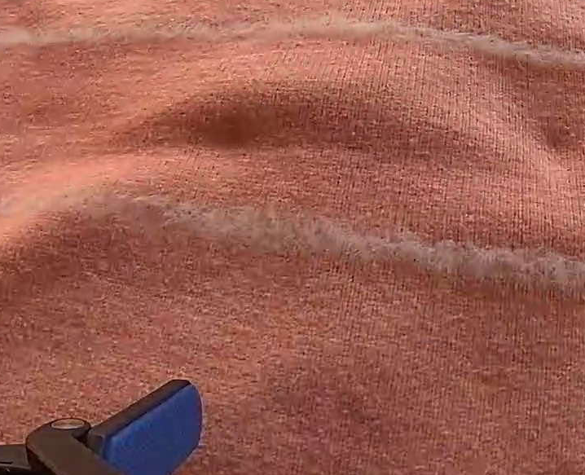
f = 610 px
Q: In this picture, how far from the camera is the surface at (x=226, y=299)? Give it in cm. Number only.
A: 17.8
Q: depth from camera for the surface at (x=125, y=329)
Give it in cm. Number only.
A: 17.9
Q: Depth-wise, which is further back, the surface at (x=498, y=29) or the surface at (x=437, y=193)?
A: surface at (x=498, y=29)
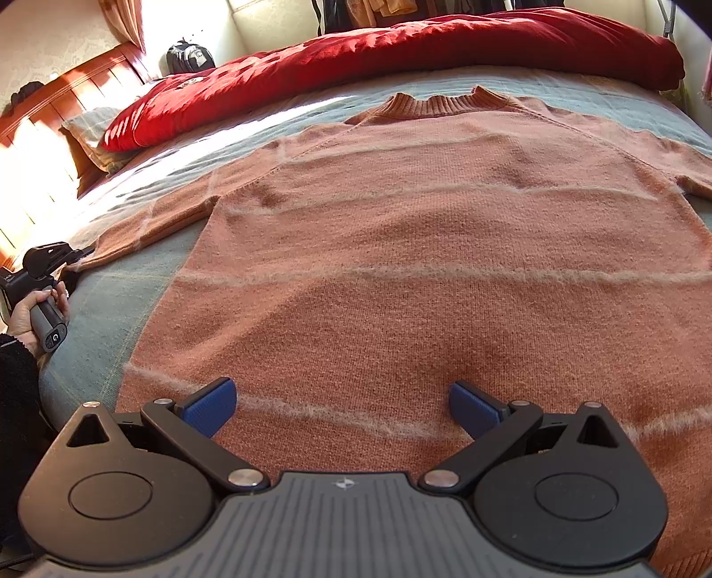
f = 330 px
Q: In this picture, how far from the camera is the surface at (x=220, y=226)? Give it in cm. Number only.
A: 29.7
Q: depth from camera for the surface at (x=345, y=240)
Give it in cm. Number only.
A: 22.6
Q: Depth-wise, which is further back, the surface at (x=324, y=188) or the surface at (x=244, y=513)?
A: surface at (x=324, y=188)
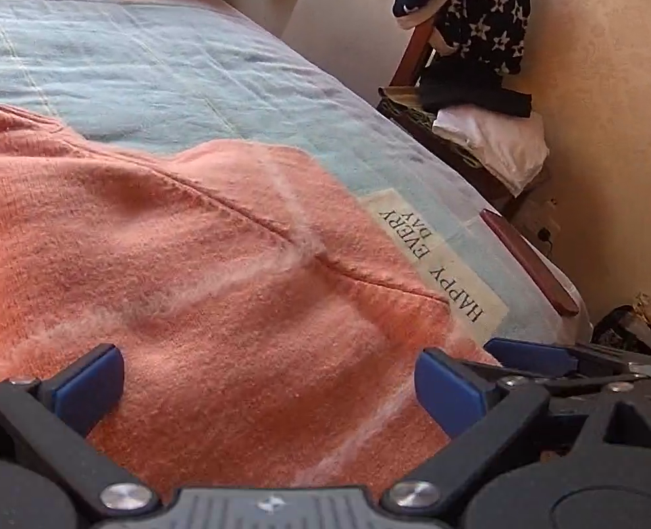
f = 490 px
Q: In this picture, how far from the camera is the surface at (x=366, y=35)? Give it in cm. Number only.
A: 157.3
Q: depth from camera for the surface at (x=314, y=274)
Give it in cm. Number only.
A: 23.6
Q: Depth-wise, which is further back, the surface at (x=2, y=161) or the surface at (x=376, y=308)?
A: surface at (x=376, y=308)
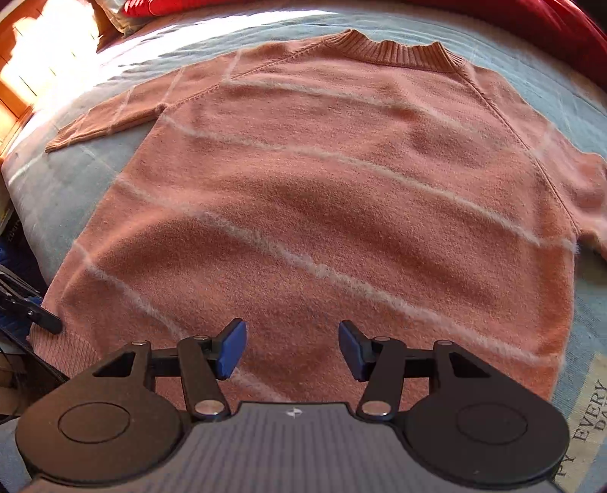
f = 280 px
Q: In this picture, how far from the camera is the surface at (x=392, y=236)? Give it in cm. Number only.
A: 18.4
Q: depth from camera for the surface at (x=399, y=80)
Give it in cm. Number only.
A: 23.8
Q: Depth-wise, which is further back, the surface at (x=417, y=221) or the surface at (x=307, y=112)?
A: surface at (x=307, y=112)
